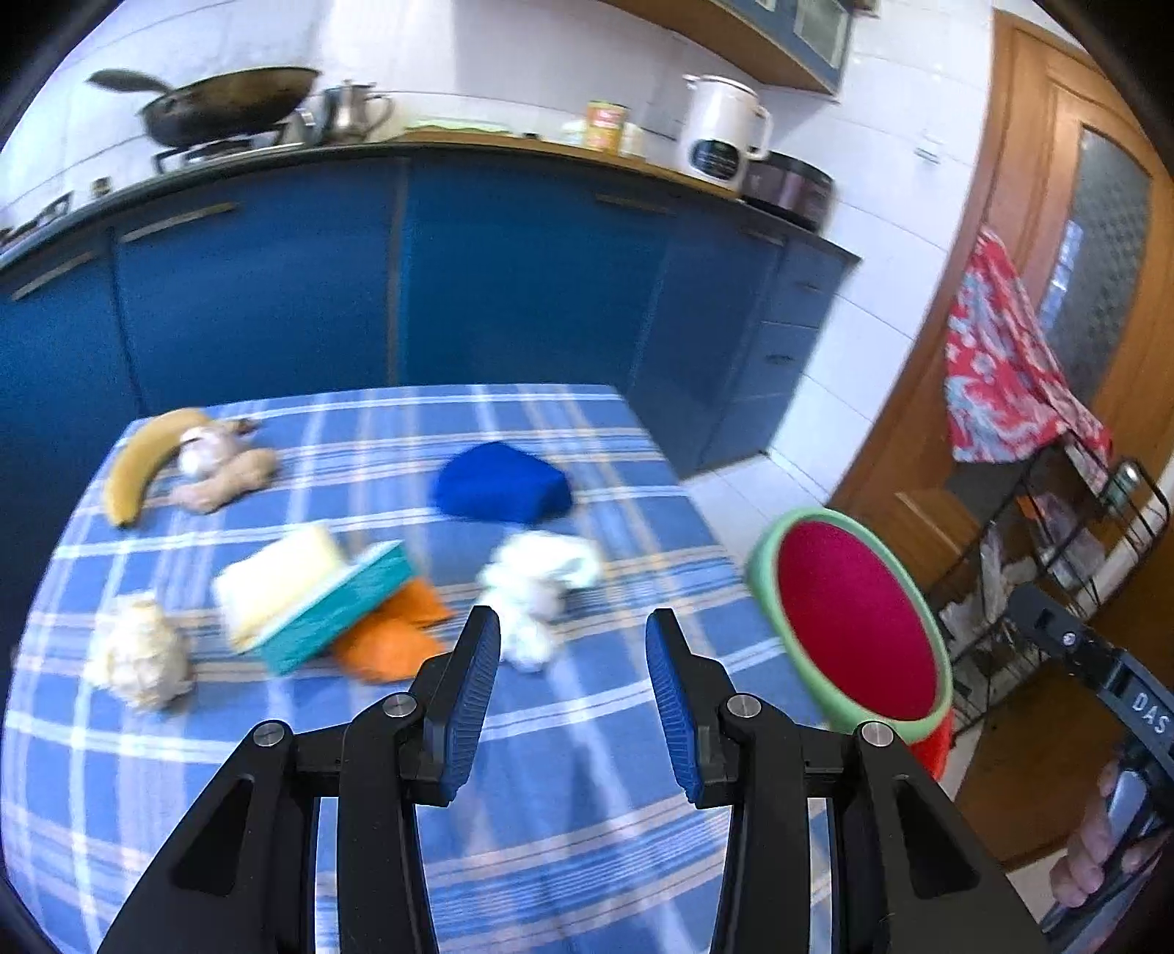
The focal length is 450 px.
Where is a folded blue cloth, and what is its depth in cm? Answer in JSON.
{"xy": [503, 485], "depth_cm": 29.0}
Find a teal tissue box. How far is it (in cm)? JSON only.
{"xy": [316, 595], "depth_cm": 17.7}
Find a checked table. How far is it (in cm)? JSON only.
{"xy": [573, 742], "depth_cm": 20.2}
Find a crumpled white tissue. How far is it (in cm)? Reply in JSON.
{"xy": [540, 588], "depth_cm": 22.8}
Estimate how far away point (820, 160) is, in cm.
96.4
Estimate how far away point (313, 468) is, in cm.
30.7
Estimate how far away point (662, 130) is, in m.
0.977
